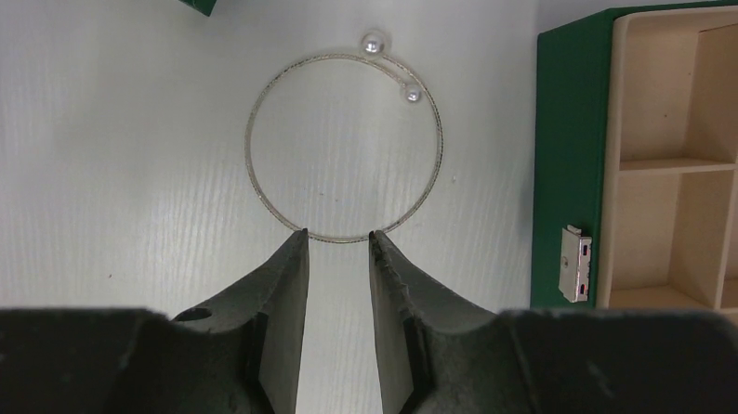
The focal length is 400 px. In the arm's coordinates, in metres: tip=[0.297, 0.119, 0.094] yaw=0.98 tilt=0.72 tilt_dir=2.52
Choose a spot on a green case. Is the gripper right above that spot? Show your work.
Green case: at (574, 46)
Spot straight below the gripper: (335, 196)
Offset right in the image ≈ 0.112 m
Offset up in the image ≈ 0.077 m
Image right, in the arm's axes = (cos(yaw), sin(yaw)) = (cos(0.98), sin(0.98)) = (0.557, 0.830)
Image up, in the arm's axes = (-sin(yaw), cos(yaw)) = (-0.830, 0.557)
Move = offset right × image right + offset up × image up = 0.112 × (0.557, 0.830) + 0.077 × (-0.830, 0.557) = (-0.002, 0.136) m
Goal = tip + move = (0.297, 0.119) + (-0.002, 0.136) = (0.295, 0.255) m
Distance to move = √((-0.002)² + 0.136²) = 0.136 m
Lined up (within 0.02 m)? 0.136 ≥ 0.02, so no
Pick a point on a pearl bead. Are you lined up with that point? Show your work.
Pearl bead: at (372, 43)
Spot straight below the gripper: (335, 196)
Offset right in the image ≈ 0.019 m
Offset up in the image ≈ 0.084 m
Image right, in the arm's axes = (cos(yaw), sin(yaw)) = (cos(0.98), sin(0.98)) = (0.557, 0.830)
Image up, in the arm's axes = (-sin(yaw), cos(yaw)) = (-0.830, 0.557)
Move = offset right × image right + offset up × image up = 0.019 × (0.557, 0.830) + 0.084 × (-0.830, 0.557) = (-0.059, 0.063) m
Goal = tip + move = (0.297, 0.119) + (-0.059, 0.063) = (0.238, 0.182) m
Distance to move = √((-0.059)² + 0.063²) = 0.086 m
Lined up (within 0.02 m)? 0.086 ≥ 0.02, so no
